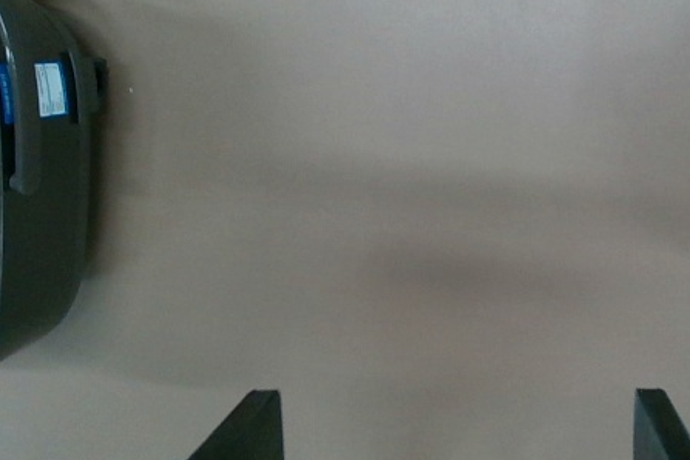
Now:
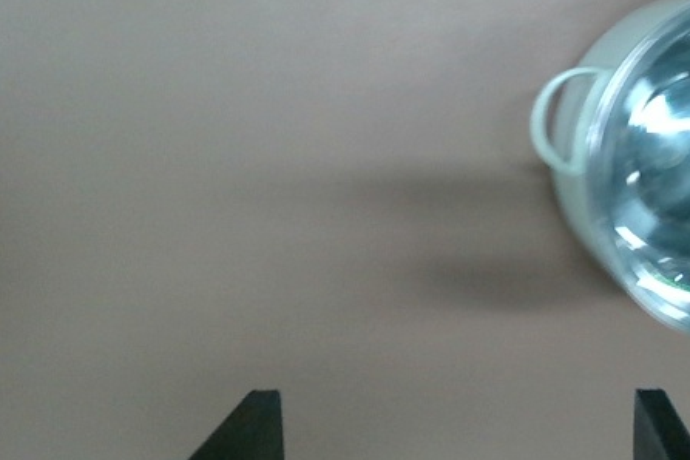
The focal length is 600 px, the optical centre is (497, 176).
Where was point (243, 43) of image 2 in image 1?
[512, 6]
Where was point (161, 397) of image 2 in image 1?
[400, 296]
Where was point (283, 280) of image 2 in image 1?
[515, 208]
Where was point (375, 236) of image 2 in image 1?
[597, 180]
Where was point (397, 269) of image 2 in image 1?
[611, 209]
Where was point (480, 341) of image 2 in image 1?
[671, 280]
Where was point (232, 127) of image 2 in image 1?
[493, 75]
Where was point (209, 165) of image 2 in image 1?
[469, 105]
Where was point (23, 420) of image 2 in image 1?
[292, 300]
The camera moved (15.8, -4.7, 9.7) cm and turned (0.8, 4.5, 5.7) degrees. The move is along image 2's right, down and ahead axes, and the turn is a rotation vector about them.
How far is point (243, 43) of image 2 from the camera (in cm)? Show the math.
Match in image 1: (512, 6)
Lens distortion: small
Without the rotation = (512, 6) rotated by (-0.8, -4.5, -5.7) degrees = (448, 16)
Disparity in x = 448 - 243 = 205 px
Pixels from centre = 448 - 497 = -49 px
Depth = (focal length × move right - pixels from centre × move ahead) / disparity = (600 × 15.8 - (-49) × 9.7) / 205 = (9480 - (-475.3)) / 205 = 9955.3 / 205 = 48.6 cm
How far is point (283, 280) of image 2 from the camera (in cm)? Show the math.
Match in image 1: (515, 208)
Lens distortion: small
Without the rotation = (515, 208) rotated by (-0.8, -4.5, -5.7) degrees = (471, 217)
Disparity in x = 471 - 283 = 188 px
Pixels from centre = 471 - 497 = -26 px
Depth = (focal length × move right - pixels from centre × move ahead) / disparity = (600 × 15.8 - (-26) × 9.7) / 188 = (9480 - (-252.2)) / 188 = 9732.2 / 188 = 51.8 cm
